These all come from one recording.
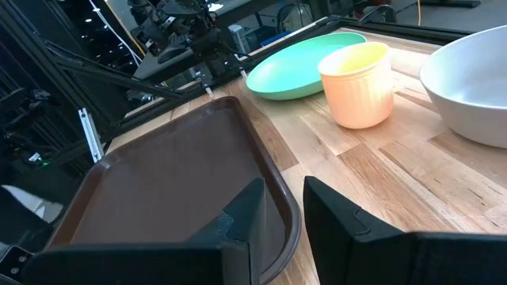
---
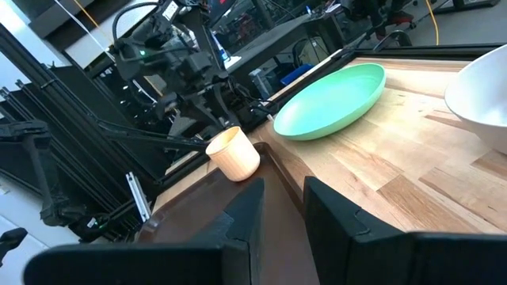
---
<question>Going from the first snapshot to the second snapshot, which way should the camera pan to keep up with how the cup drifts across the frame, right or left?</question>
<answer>left</answer>
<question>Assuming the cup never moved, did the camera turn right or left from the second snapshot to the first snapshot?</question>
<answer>left</answer>
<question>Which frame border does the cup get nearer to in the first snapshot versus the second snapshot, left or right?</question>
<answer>right</answer>
